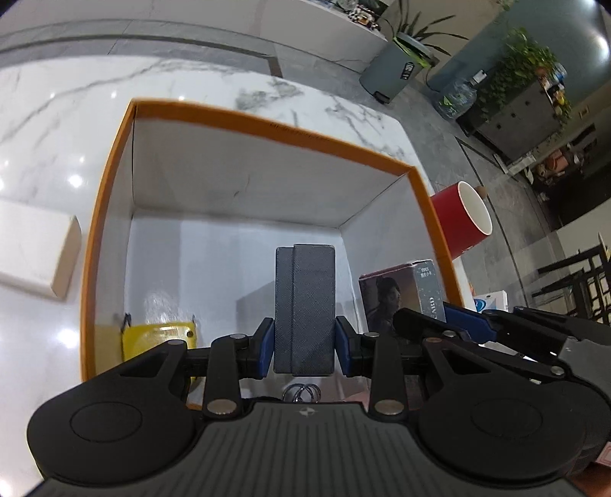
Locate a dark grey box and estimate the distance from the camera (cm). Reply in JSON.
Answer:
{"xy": [304, 306], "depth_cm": 14.1}

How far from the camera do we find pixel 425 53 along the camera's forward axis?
1.20 metres

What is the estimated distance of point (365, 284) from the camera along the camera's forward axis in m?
0.19

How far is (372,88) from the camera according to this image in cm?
146.2

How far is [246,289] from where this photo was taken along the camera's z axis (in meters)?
0.24

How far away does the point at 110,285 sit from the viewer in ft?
0.42

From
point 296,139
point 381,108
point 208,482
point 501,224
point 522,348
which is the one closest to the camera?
point 208,482

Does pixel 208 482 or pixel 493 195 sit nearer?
pixel 208 482

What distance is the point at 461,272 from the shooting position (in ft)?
1.38

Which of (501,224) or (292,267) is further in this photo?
(501,224)

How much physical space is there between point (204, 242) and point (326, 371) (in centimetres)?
15.6

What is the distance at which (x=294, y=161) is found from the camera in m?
0.20

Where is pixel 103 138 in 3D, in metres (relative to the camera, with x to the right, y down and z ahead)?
(-0.207, -0.119, 0.219)

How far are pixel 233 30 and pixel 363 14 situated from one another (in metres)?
0.77

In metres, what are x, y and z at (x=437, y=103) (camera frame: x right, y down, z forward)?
(1.122, -1.292, 1.996)

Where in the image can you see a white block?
[34,256]

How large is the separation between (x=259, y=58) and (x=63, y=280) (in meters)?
1.37

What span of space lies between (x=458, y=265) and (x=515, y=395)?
0.42 meters

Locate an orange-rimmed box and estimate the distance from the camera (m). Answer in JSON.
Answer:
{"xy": [115, 161], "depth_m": 0.109}

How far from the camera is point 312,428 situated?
5.3 centimetres
